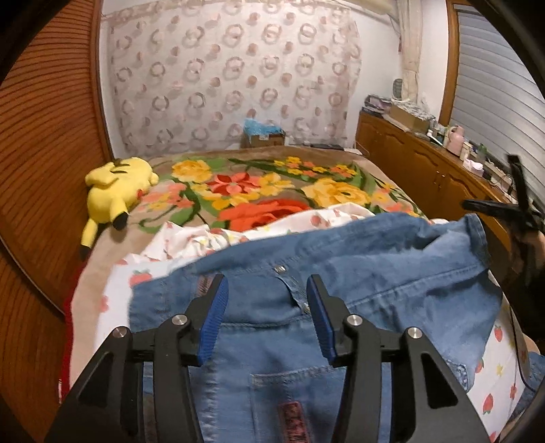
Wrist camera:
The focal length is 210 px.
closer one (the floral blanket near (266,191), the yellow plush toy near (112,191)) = yellow plush toy
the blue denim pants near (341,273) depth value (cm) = 20.6
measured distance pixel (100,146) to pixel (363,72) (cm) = 219.9
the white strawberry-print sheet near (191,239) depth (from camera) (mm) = 549
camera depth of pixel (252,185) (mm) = 923
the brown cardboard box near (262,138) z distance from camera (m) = 1.584
